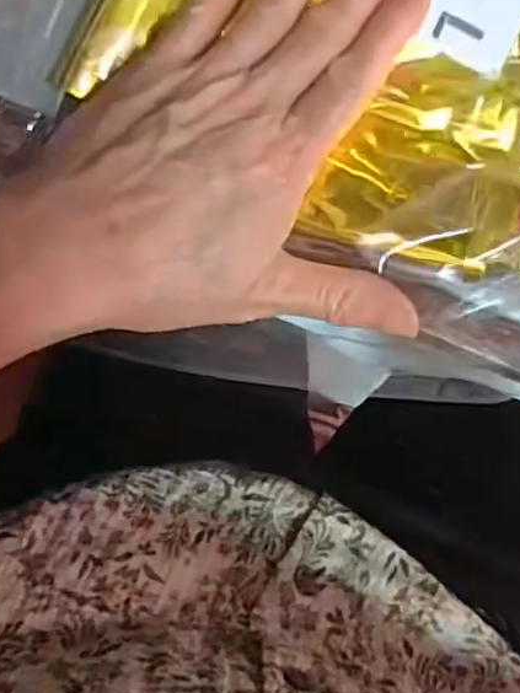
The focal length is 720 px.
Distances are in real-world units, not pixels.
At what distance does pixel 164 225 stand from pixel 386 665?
244 mm

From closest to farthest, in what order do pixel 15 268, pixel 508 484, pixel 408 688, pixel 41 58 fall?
pixel 15 268 < pixel 41 58 < pixel 408 688 < pixel 508 484

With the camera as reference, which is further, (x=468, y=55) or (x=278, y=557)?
(x=278, y=557)

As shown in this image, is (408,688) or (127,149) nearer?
(127,149)

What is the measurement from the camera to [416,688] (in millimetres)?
355

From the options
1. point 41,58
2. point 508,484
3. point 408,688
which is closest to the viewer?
point 41,58

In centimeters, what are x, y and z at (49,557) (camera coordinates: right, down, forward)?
(-8.2, 8.2, 30.0)

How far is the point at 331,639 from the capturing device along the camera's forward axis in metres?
0.35

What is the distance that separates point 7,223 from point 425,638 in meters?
0.28

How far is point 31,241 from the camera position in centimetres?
23.6

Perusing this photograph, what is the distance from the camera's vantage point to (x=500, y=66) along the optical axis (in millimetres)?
282

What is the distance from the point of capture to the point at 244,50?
26.1 cm

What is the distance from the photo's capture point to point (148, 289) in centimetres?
24.6

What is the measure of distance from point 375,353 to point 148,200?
0.36 meters

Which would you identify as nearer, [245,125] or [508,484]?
[245,125]

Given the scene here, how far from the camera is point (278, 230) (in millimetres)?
260

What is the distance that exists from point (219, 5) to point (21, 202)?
0.11 m

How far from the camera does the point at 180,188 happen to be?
243 millimetres

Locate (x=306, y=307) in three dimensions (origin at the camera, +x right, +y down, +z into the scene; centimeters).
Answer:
(1.8, -1.5, 27.0)

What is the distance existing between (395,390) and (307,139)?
13.93 inches

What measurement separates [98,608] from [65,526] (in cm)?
4.1

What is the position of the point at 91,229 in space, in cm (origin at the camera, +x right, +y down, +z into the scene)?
(-5.4, -3.9, 23.8)

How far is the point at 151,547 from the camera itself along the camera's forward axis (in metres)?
0.33
